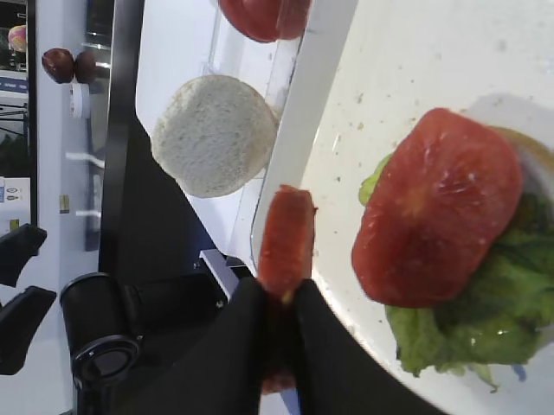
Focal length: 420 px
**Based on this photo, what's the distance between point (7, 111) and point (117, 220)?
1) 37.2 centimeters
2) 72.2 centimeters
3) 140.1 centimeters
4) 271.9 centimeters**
4

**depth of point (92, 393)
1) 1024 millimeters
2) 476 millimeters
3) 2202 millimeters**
2

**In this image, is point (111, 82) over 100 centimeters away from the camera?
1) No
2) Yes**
1

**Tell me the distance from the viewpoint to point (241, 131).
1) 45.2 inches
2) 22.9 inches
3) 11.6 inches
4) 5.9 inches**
3

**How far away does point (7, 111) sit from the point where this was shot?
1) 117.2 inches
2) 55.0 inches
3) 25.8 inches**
1

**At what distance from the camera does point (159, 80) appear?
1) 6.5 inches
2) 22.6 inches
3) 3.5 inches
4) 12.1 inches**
2

